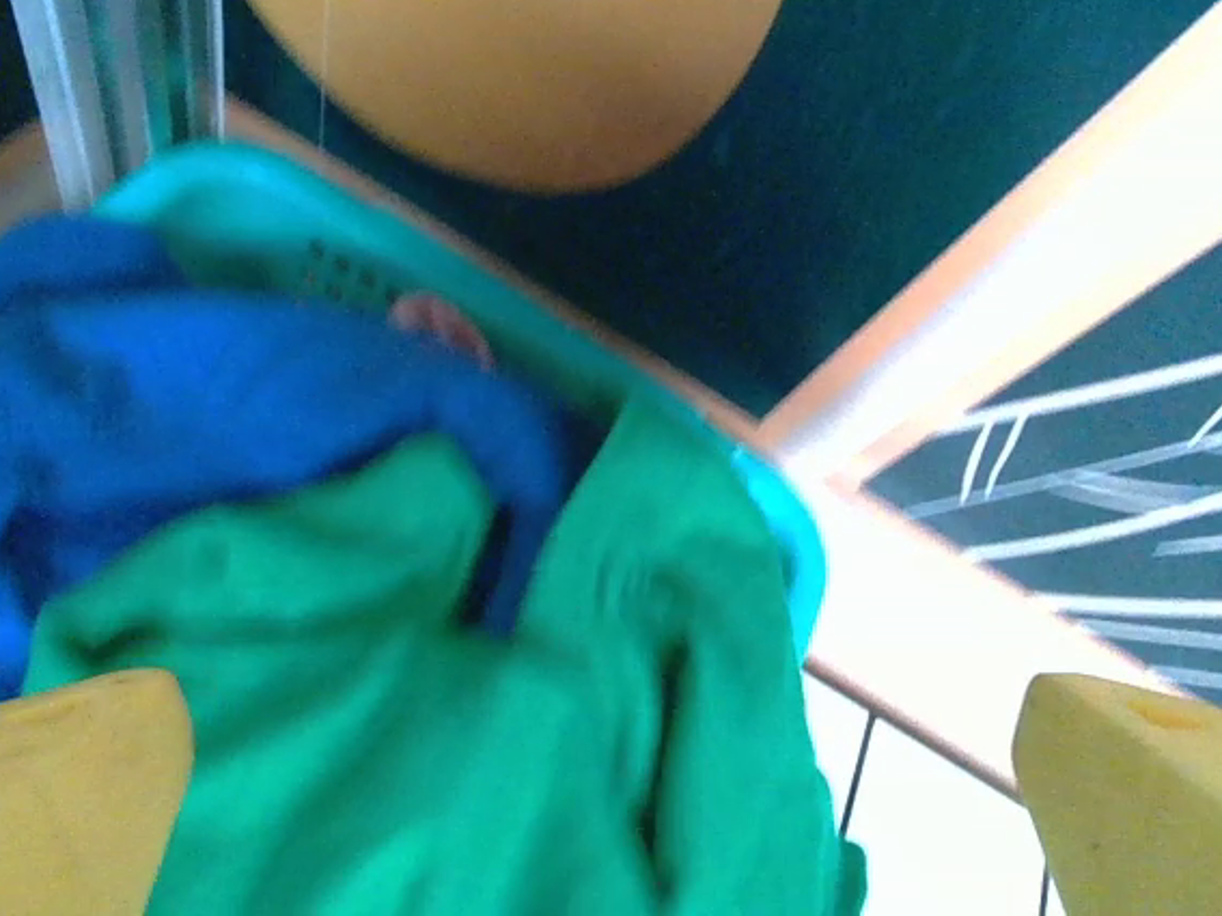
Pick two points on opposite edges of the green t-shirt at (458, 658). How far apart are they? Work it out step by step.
Actual size ~ 16.3 cm
Endpoints: (31, 658), (794, 658)
Size in the image = 794 - 31 = 763 px
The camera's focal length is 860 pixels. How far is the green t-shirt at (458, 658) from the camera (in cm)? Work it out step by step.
Distance = focal length * actual size / size in the image = 860 * 16.3 / 763 = 18.4 cm
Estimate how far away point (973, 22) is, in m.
0.18
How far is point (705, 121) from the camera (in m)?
0.22
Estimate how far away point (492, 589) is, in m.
0.20
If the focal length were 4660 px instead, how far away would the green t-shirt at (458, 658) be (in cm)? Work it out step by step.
Distance = focal length * actual size / size in the image = 4660 * 16.3 / 763 = 99.6 cm
